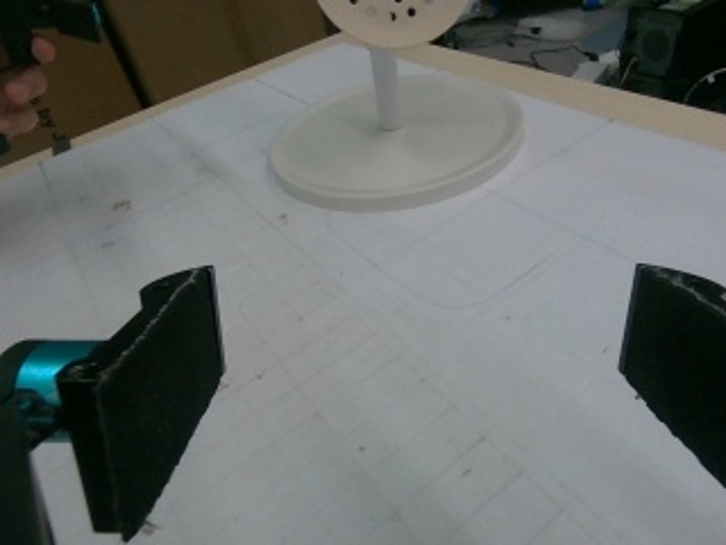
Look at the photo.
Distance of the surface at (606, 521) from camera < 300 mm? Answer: Yes.
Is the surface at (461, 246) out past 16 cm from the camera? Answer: Yes.
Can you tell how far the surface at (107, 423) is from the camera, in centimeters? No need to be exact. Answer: About 7 cm.
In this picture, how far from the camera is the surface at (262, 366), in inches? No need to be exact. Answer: About 10 in.
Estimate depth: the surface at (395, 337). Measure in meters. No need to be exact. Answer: About 0.25 m.
